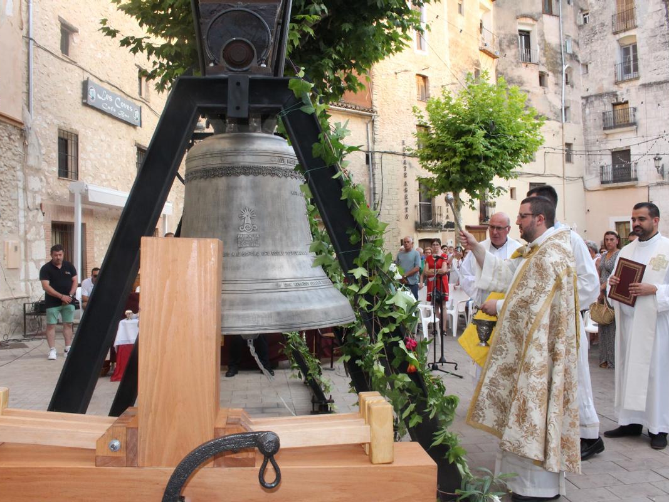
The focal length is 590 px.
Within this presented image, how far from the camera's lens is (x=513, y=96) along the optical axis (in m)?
22.6

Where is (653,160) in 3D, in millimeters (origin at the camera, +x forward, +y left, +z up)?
(33028, -17767, 5020)

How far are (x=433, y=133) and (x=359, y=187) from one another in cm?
2142

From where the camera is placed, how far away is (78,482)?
1.21m

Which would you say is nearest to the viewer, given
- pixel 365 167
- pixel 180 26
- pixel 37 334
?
pixel 180 26

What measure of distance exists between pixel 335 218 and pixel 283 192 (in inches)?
24.9

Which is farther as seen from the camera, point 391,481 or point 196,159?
point 196,159

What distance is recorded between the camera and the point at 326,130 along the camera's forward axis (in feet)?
7.84

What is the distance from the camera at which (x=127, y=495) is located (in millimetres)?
1212

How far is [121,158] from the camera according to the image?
666 inches

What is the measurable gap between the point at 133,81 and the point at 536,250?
16056 millimetres

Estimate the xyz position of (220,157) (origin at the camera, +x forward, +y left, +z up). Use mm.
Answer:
(2859, 550, 452)

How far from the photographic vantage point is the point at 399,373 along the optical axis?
8.13 ft

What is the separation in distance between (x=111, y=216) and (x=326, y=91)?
9.81 m

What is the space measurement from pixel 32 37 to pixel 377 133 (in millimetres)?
16174

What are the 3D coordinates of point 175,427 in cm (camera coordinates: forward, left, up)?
(123, 33, -37)

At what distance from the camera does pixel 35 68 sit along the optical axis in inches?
517

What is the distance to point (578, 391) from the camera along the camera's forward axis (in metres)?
4.22

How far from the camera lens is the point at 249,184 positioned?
286cm

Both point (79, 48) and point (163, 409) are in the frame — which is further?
point (79, 48)

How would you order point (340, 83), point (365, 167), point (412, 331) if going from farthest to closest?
point (365, 167)
point (340, 83)
point (412, 331)

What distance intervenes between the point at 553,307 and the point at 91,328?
285 cm

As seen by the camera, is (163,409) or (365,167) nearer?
(163,409)
